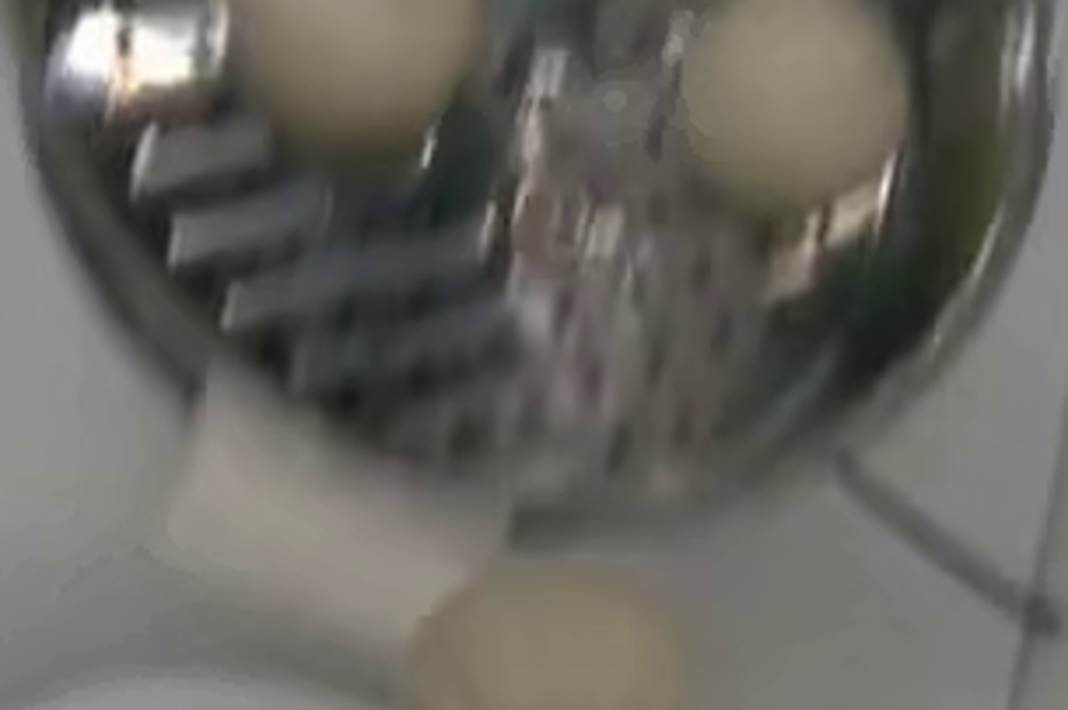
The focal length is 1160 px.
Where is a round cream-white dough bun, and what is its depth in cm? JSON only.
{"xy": [793, 68], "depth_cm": 33.7}
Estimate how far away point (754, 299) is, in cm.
38.0
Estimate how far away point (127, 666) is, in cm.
46.2
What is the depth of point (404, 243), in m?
0.354
